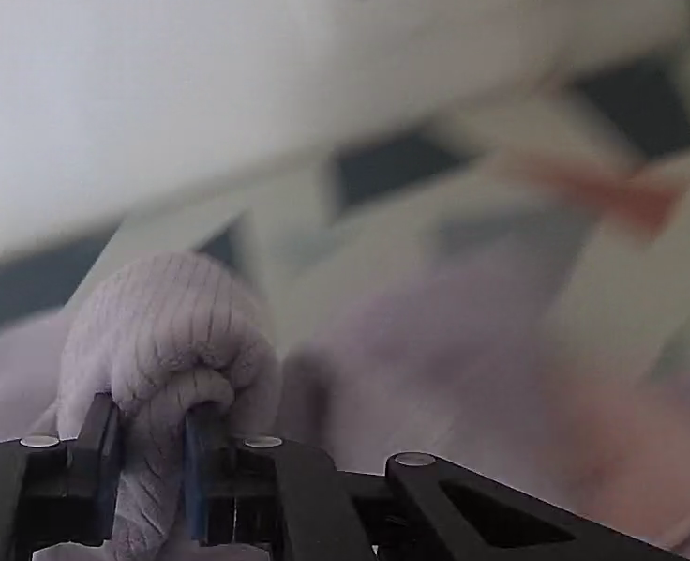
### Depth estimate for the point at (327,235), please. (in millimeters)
434 mm

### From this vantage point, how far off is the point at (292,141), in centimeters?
51.1 cm

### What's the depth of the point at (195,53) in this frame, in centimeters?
45.9 cm

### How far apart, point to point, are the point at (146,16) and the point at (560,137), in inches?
11.4 in

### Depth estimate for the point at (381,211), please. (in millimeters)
440 mm

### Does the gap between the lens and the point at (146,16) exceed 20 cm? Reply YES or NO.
YES

